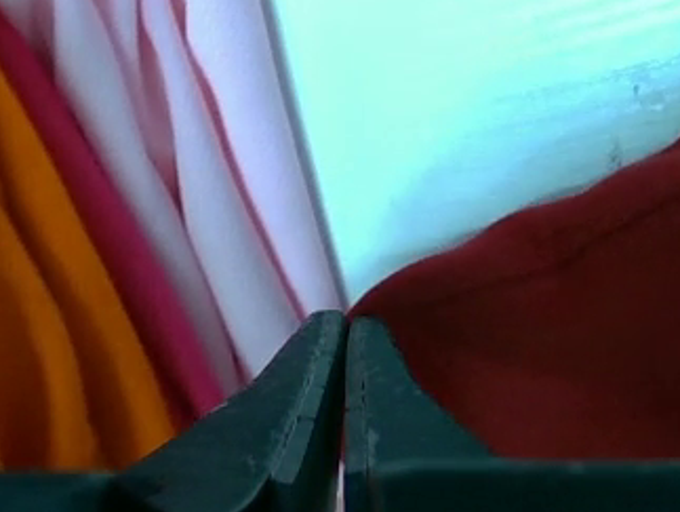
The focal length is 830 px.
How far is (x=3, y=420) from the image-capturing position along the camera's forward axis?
0.457 feet

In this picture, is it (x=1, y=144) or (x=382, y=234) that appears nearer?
(x=1, y=144)

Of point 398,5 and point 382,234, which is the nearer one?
point 398,5

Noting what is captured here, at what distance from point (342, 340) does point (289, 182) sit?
4.9cm

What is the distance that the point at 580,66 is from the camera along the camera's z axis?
0.430ft

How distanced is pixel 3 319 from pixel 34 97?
0.137 feet

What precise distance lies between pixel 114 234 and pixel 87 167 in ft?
0.045

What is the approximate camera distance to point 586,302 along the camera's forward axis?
136mm

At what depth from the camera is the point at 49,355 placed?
0.475 feet

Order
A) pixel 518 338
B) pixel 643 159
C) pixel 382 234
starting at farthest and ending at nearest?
1. pixel 382 234
2. pixel 518 338
3. pixel 643 159

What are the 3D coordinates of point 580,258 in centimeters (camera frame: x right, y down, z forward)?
(4.0, 0.0, 13.4)

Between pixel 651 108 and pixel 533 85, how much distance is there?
0.020m

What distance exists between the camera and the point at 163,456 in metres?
0.085

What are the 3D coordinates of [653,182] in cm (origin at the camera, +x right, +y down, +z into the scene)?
(4.8, -1.1, 12.3)

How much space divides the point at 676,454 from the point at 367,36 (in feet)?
0.300

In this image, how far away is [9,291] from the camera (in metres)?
0.143

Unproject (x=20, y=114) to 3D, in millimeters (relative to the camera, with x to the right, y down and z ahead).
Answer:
(-56, -25, 147)

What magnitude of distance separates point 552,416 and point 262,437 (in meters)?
0.076

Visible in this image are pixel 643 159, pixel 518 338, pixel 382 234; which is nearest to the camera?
pixel 643 159

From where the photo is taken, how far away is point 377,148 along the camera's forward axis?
0.521 ft

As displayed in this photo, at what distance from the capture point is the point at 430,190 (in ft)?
0.510

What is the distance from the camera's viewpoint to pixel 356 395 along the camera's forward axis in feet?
0.337

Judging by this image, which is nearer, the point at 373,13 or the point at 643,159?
the point at 643,159
